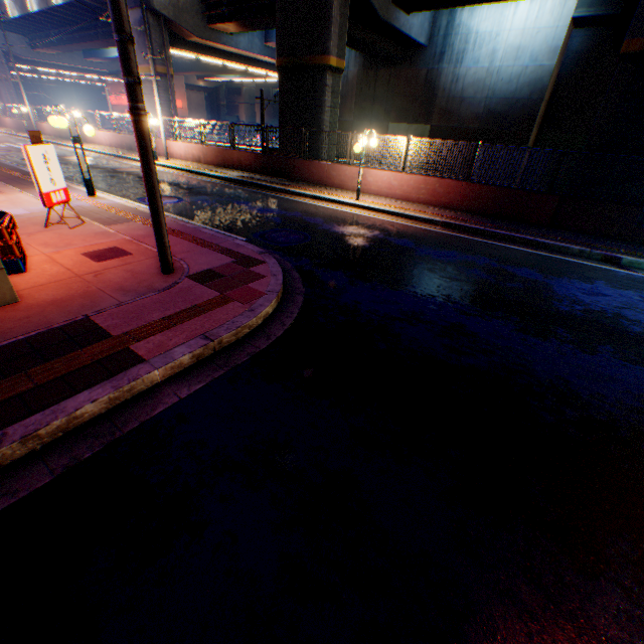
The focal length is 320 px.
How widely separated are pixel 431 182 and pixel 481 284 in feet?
23.4

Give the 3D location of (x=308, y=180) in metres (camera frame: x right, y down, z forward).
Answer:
(-0.65, -6.75, 15.38)

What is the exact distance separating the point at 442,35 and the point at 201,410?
25.3m

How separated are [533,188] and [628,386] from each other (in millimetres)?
8661

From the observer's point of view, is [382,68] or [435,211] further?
[382,68]

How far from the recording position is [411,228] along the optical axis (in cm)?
1033

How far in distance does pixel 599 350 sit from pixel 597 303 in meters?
2.07

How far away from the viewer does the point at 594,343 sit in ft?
16.3

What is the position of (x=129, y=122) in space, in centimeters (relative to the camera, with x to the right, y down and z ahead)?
(-3215, -3332, 5372)

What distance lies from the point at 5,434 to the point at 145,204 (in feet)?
32.7

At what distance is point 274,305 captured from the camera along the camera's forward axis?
16.8ft

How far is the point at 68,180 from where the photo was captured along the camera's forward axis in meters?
13.5

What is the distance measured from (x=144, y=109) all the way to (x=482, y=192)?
1077 centimetres

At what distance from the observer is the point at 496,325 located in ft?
17.3

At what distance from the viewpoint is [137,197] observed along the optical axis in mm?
11594

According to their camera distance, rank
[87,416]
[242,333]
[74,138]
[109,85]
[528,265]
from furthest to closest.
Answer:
[109,85] > [74,138] > [528,265] > [242,333] > [87,416]

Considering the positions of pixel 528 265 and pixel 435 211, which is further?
pixel 435 211

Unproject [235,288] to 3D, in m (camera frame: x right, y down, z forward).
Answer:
(-1.42, -0.56, 5.31)

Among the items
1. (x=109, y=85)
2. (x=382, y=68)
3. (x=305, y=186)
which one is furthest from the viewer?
(x=109, y=85)

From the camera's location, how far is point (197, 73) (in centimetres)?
4588

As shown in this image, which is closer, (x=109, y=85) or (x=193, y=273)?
(x=193, y=273)

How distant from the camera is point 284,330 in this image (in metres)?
4.70

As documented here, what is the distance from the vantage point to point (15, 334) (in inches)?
152
